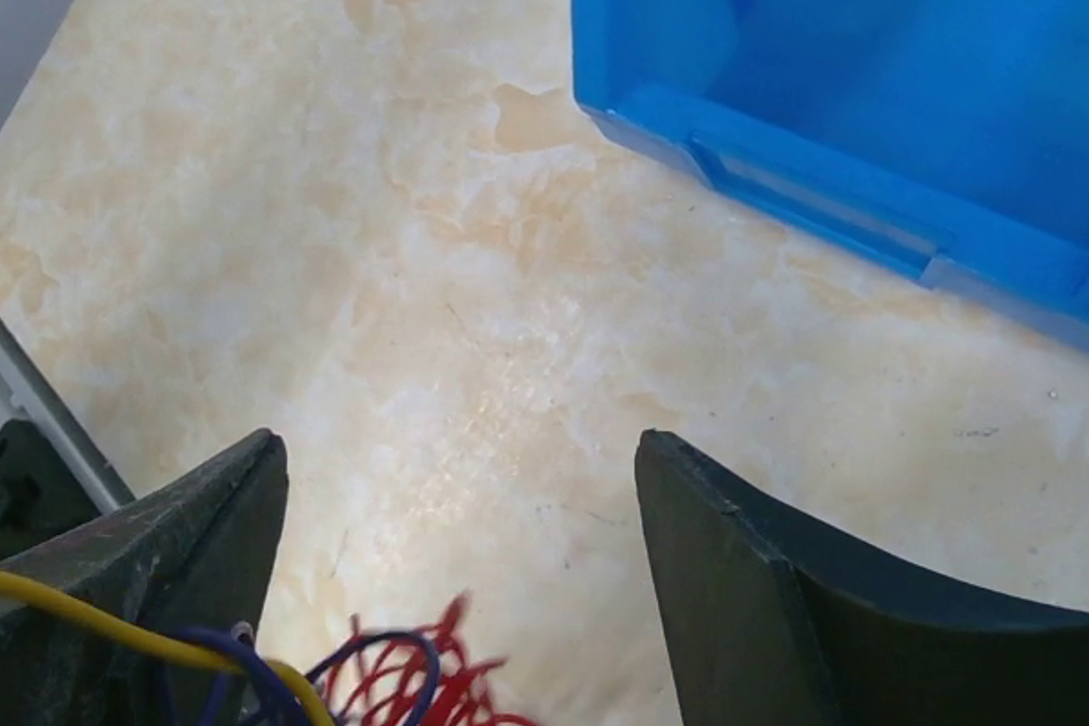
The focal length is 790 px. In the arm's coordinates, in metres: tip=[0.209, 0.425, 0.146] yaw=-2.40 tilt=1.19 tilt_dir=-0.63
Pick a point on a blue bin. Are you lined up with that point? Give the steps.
Blue bin: at (942, 71)
Spot straight below the gripper: (648, 493)
Error right in the picture: about 0.104 m
Error up in the picture: about 0.123 m
Picture right, in the arm's axes = (cos(yaw), sin(yaw)) = (cos(-2.40), sin(-2.40)) = (-0.737, -0.675)
Picture up, in the arm's axes = (-sin(yaw), cos(yaw)) = (0.675, -0.737)
Move = error right * picture right + error up * picture up = 0.104 * (-0.737, -0.675) + 0.123 * (0.675, -0.737) = (0.006, -0.161) m
Target = tip + move = (0.209, 0.425) + (0.006, -0.161) = (0.215, 0.264) m
Length of the move = sqrt(0.006^2 + (-0.161)^2) = 0.161 m
Lined up (within 0.02 m)? 0.161 >= 0.02, so no
